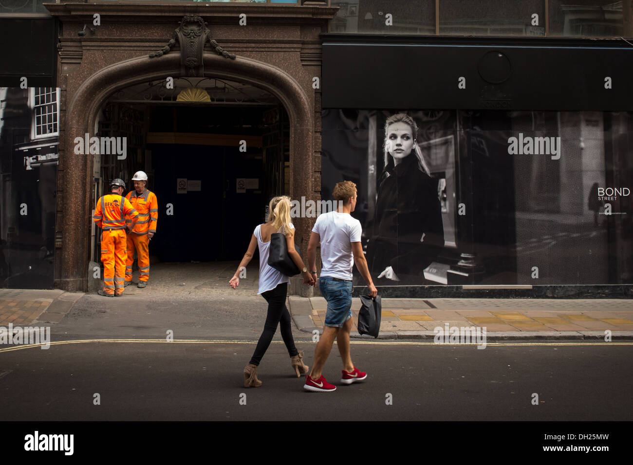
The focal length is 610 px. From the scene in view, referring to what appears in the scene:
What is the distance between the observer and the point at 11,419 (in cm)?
462

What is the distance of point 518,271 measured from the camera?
11625mm

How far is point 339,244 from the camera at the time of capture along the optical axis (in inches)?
223

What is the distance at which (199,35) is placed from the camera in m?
11.1

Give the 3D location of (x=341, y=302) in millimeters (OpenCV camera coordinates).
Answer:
(226, 642, 5637)

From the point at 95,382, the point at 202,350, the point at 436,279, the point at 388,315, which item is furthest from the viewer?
the point at 436,279

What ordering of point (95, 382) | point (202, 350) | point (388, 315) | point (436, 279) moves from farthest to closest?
point (436, 279) → point (388, 315) → point (202, 350) → point (95, 382)

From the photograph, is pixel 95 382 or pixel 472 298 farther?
pixel 472 298

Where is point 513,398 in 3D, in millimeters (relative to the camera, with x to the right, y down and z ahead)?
(1729, 1452, 5367)

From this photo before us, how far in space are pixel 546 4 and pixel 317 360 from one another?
9.39 meters

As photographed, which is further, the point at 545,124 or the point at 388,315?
the point at 545,124

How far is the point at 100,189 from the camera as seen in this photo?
468 inches

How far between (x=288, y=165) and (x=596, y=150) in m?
6.04

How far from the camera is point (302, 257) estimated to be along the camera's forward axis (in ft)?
37.4

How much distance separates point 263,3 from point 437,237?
5402 mm

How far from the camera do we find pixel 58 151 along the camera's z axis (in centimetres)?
1123

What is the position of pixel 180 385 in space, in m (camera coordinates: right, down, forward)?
(-1.26, 1.43, 5.69)

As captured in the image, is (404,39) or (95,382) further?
(404,39)

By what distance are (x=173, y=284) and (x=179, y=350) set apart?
4.95 metres

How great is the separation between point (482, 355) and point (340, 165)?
204 inches

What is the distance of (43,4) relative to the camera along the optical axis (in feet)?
36.4

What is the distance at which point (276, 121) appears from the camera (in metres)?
13.4

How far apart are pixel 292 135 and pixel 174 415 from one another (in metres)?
7.47
